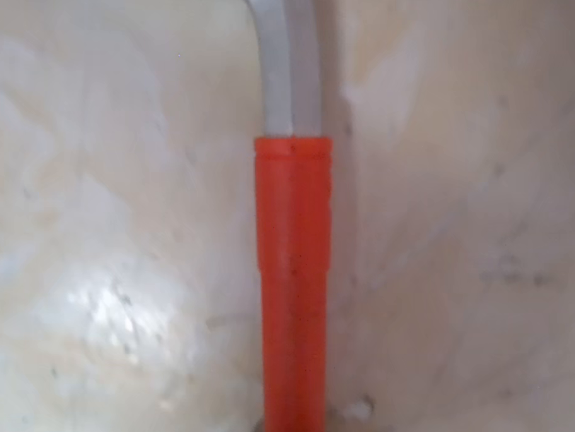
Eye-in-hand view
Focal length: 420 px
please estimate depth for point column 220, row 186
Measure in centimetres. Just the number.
8.3

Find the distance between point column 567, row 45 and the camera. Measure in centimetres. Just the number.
7.8

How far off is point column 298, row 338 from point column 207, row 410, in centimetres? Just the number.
3.1

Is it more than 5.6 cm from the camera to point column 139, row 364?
Yes.

